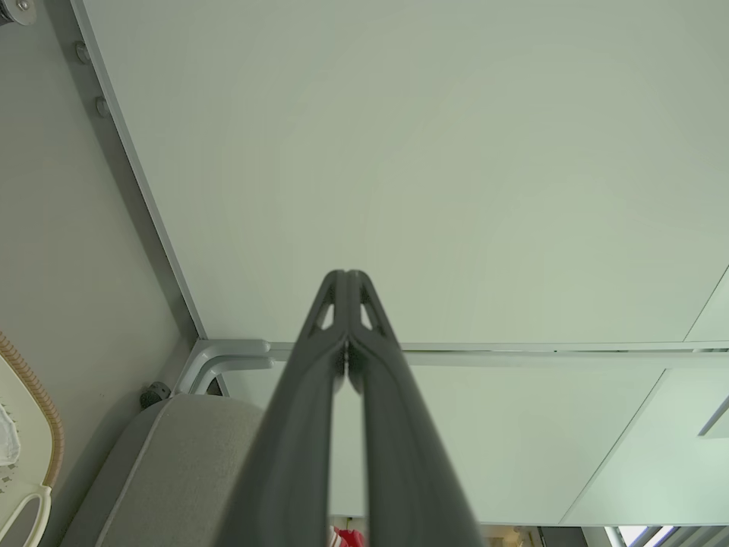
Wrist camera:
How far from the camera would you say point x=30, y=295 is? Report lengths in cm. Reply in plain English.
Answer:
The distance between the lens and point x=30, y=295 is 49.8 centimeters.
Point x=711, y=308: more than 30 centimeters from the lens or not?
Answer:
yes
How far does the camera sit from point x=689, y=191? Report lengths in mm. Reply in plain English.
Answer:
The distance between the lens and point x=689, y=191 is 642 millimeters.
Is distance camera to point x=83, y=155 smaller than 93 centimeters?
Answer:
yes
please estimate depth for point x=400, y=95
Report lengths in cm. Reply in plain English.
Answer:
From the lens, point x=400, y=95 is about 56.6 centimeters away.
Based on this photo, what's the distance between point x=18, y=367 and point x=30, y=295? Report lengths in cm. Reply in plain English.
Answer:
The distance separating point x=18, y=367 and point x=30, y=295 is roughly 22.5 centimeters.
